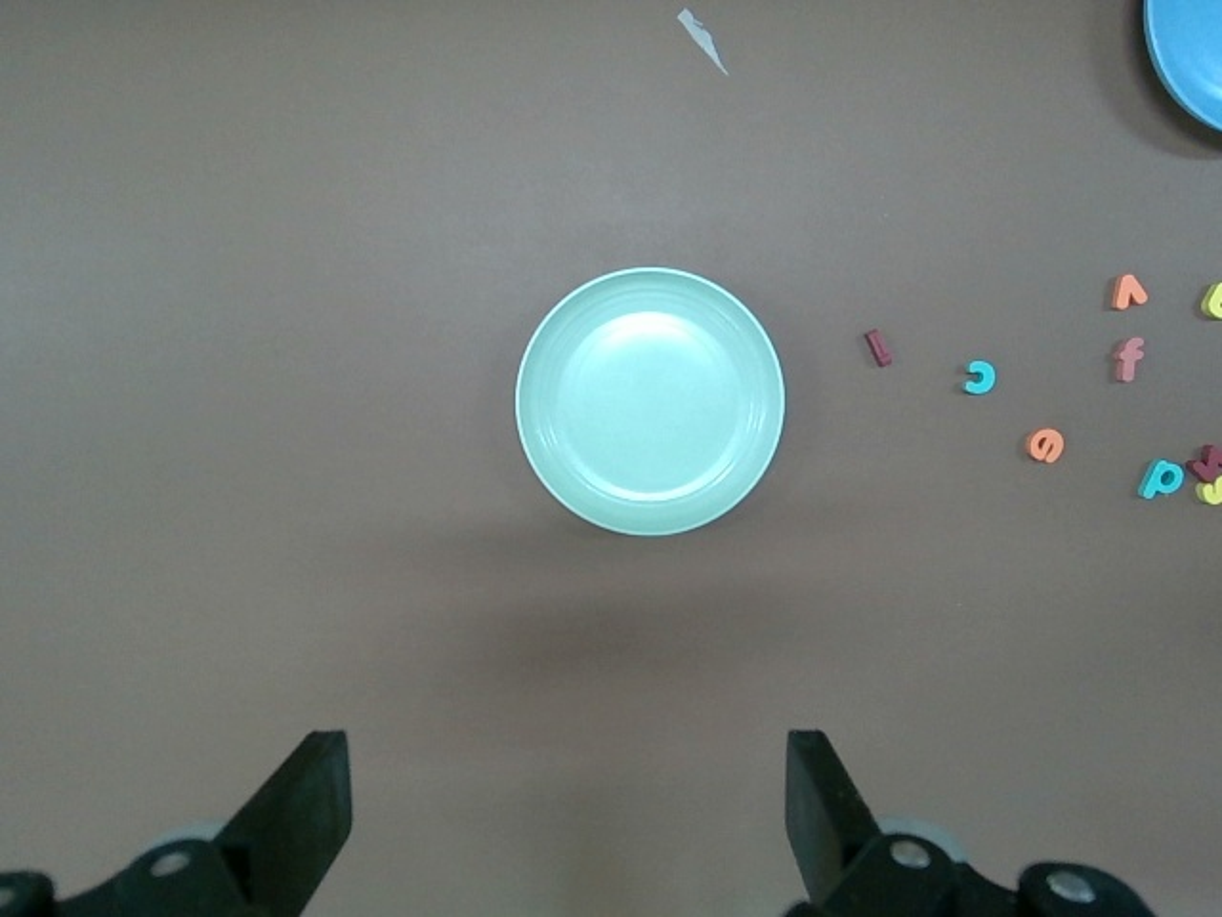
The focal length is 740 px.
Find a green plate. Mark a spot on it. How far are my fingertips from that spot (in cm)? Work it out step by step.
Where the fingertips would meet: at (570, 746), depth ~ 16.4 cm
Green plate: at (652, 386), depth ~ 55.9 cm
Ahead = object depth - fingertip depth = 55.9 - 16.4 = 39.5 cm
Right of the fingertips ~ 3.7 cm
Down from the fingertips ~ -12.2 cm
Straight-line distance = sqrt(ahead**2 + right**2 + down**2) = sqrt(39.5**2 + 3.7**2 + (-12.2)**2) = 41.5 cm
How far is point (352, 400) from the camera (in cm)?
56.8
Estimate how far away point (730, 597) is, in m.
0.588
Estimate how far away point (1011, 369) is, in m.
0.563
